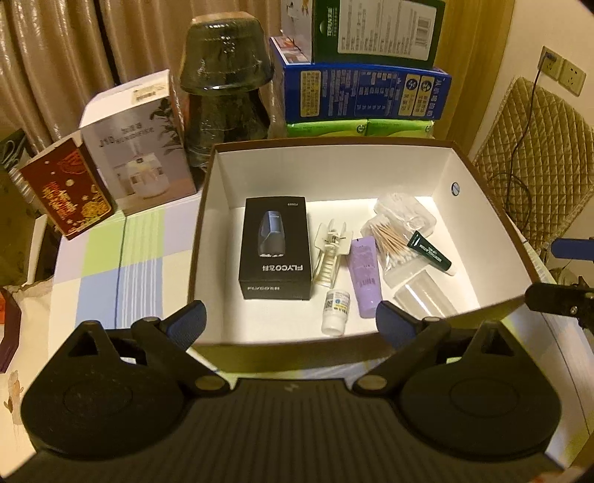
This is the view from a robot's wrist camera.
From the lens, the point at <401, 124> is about 16.2 in away.
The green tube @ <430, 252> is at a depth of 13.3 in.
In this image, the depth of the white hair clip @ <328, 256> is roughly 13.8 in.
